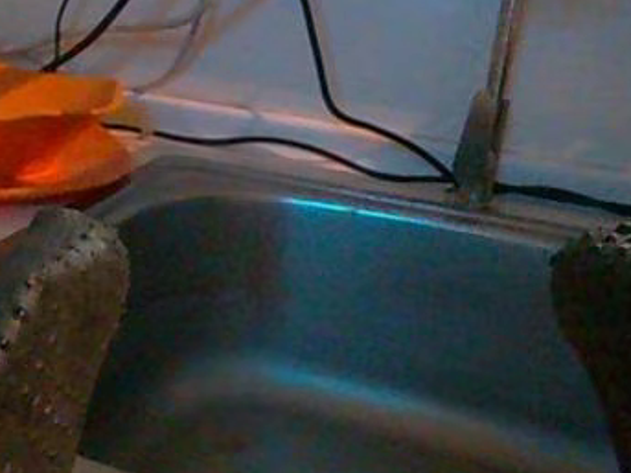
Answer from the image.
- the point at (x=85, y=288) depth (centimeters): 8.7
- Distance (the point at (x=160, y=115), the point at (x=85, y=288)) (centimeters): 59.2
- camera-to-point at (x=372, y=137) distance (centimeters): 62.4
